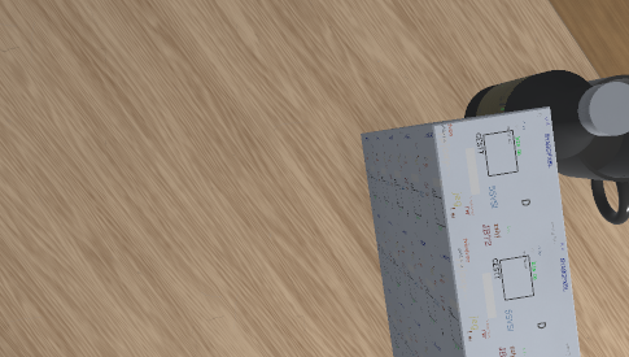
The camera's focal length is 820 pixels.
distance the box seen at (485, 307) and the bottle seen at (567, 107)
Tell me briefly.
Answer: About 16.1 cm, straight-line.
For this photo, is the bottle seen at (567, 107) or the box seen at (485, 307) closer to the camera? Answer in a sentence.
Answer: The box is nearer the lens.
What's the z-distance of the surface at (579, 356) from the camera? Answer in a sentence.
Answer: It's roughly 40.4 cm from the lens.
Please tell me whether the surface at (400, 251) or the surface at (520, 275) is farther from the camera. Answer in a sentence.
Answer: The farther one is the surface at (400, 251).
Note to self: check how much farther the surface at (269, 308) is from the camera than the surface at (470, 207). Tell me briefly.
Answer: Estimated 29.5 cm.
